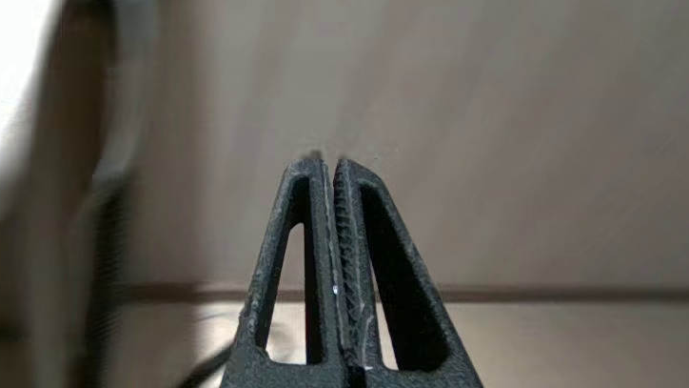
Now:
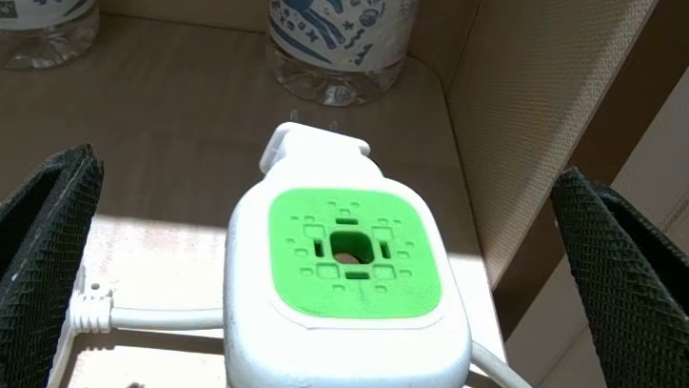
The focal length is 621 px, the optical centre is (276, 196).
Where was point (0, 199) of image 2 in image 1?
out of view
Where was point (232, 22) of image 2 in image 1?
out of view
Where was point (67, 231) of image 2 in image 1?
on the gripper
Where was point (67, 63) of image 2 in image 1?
out of view
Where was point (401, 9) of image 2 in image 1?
out of view
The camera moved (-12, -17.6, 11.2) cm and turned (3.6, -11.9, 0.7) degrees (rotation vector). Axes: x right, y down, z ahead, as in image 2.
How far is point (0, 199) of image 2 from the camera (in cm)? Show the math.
In image 1: out of view, so can't triangulate
Depth by eye ≈ 23.0 cm
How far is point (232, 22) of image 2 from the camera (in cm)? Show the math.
In image 1: out of view, so can't triangulate
Depth by eye ≈ 33.2 cm
